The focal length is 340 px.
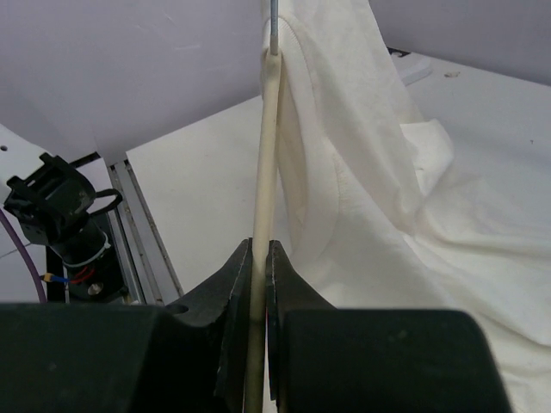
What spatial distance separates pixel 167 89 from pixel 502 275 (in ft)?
2.26

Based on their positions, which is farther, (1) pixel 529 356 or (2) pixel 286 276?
(1) pixel 529 356

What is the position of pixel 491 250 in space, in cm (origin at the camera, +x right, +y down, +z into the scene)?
(23.4, 4.3, 36.2)

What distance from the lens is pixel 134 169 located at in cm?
65.6

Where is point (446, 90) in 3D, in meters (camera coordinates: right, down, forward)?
(0.331, -0.234, 0.648)

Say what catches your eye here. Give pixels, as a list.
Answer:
- t-shirt (405, 172)

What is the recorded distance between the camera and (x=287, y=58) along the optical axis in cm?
16.5

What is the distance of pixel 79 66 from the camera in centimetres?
62.8

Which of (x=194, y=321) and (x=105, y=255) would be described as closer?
(x=194, y=321)

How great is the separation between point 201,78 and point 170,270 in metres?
0.47

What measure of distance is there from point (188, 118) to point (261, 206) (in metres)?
0.71

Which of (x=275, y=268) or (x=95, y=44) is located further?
(x=95, y=44)

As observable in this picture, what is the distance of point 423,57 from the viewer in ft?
2.56

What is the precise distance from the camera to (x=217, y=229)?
1.586 ft

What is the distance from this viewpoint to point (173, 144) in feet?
2.30

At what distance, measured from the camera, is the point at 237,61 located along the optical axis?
0.77m

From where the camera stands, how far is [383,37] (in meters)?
0.88

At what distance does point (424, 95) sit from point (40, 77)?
71.9 centimetres
